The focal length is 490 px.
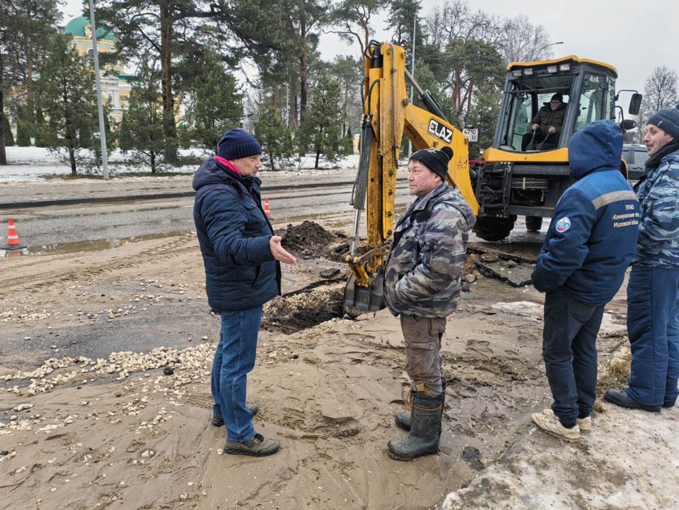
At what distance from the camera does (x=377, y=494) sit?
2863 mm

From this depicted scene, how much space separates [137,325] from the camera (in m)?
5.36

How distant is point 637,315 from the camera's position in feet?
12.3

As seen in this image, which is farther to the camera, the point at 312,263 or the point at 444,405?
the point at 312,263

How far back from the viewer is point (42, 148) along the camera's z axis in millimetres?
33750

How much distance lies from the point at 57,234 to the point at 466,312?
27.5ft

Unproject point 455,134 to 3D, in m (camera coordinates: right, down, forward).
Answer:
(1.53, -1.60, 6.50)

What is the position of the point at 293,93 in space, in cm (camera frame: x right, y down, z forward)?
(-381, -1331, 4044)

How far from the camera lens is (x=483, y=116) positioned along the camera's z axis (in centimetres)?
2770

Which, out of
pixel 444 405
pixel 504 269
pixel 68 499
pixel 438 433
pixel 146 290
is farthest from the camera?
pixel 504 269

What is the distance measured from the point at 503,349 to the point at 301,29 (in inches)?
1321

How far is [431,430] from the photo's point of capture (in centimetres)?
319

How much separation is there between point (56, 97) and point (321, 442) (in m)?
21.2

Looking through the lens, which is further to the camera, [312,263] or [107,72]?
[107,72]

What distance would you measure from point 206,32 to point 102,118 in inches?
296

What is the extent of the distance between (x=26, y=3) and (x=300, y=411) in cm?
2786

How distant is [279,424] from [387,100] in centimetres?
358

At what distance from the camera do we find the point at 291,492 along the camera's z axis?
2.84 metres

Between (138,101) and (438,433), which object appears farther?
(138,101)

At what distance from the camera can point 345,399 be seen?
3891 mm

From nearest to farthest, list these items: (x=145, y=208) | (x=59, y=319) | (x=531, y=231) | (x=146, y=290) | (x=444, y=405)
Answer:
(x=444, y=405) → (x=59, y=319) → (x=146, y=290) → (x=531, y=231) → (x=145, y=208)

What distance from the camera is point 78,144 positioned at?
2095cm

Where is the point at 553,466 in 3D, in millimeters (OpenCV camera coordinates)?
(1340, 1322, 3076)
